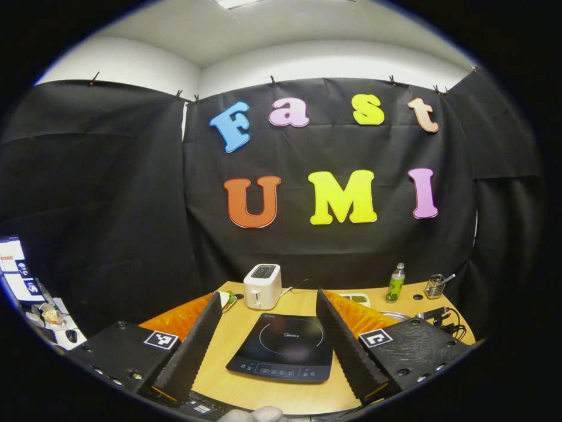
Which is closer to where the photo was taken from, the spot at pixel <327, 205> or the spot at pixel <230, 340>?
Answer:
The spot at pixel <230, 340>
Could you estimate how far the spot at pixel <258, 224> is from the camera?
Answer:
40.3 inches
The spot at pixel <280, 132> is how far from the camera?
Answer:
37.8 inches
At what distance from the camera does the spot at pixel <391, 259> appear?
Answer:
34.4 inches
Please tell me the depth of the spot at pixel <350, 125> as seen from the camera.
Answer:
34.5 inches
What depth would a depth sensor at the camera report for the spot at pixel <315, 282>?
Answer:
37.5 inches
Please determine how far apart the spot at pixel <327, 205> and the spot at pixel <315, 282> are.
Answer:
18.8 inches
